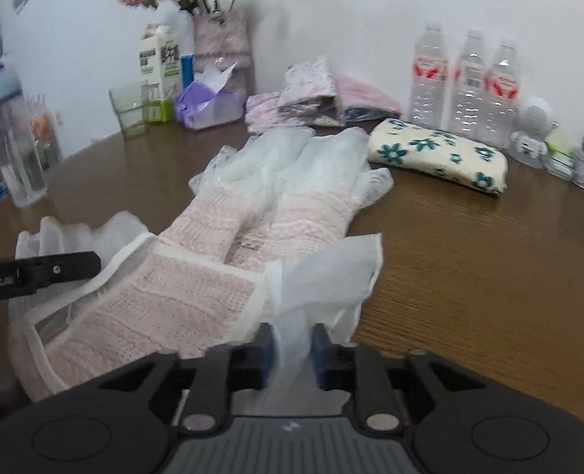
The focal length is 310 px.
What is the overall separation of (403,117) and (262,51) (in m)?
0.377

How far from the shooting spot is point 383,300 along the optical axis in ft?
0.667

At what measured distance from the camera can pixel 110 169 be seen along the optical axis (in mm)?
422

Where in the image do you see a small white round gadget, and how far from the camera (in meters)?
[532, 130], 0.433 meters

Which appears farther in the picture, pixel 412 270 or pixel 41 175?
pixel 41 175

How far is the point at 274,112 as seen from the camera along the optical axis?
53.7 centimetres

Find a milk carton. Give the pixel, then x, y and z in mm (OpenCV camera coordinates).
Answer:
(158, 71), at (-286, -361, 562)

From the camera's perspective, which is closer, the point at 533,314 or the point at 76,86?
the point at 533,314

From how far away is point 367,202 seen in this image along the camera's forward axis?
11.03 inches

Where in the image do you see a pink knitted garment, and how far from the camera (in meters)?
(191, 290), 0.201 meters

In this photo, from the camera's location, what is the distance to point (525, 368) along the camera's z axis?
0.481ft

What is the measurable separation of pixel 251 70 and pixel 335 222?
646mm

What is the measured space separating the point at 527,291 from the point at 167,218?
0.338 meters

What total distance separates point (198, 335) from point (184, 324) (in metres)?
0.013

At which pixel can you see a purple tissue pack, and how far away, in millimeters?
(208, 105), 527 millimeters

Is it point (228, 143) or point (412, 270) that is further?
point (228, 143)

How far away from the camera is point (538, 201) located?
33.5 centimetres

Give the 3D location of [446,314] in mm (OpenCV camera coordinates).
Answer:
(105, 52, 189)

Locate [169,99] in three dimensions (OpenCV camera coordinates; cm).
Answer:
(-27.3, -31.0, 61.4)

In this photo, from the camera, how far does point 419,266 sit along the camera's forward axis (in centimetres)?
23.1

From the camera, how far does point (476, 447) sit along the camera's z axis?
0.137 ft
